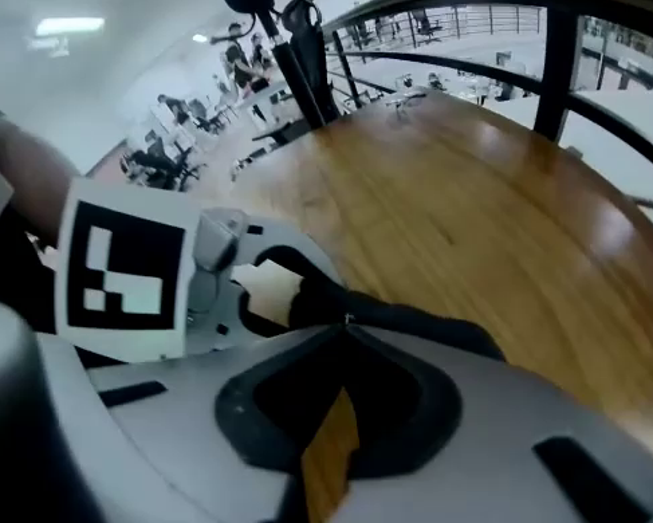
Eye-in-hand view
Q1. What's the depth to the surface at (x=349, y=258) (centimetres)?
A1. 25.8 centimetres

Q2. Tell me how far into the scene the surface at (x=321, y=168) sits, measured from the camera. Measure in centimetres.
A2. 38.1 centimetres

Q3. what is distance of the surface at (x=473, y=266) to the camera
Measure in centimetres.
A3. 18.7 centimetres

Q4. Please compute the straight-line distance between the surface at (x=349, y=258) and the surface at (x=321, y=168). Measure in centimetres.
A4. 22.4 centimetres

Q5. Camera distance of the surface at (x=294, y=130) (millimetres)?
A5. 1018 millimetres

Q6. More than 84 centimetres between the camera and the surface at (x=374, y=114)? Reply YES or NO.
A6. NO

